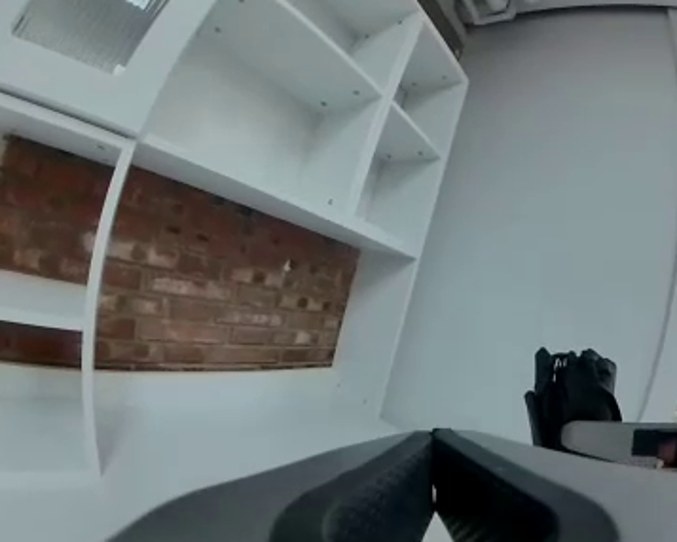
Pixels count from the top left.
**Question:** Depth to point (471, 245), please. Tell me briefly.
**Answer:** 38.6 in.

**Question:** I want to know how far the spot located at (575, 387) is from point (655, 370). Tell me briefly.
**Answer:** Estimated: 30.0 in.

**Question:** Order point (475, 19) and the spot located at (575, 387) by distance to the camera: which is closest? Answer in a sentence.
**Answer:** The closer one is the spot located at (575, 387).

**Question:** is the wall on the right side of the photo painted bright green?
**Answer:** no, the wall on the right is a pale grey.

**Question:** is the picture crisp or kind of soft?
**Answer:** kind of soft and blurry

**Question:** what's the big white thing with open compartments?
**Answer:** a shelving unit

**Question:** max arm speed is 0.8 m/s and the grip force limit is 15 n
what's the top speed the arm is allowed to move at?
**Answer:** the arm can move at up to 0.8 m/s.

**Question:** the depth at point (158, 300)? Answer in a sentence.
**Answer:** I'd say 26.5 in.

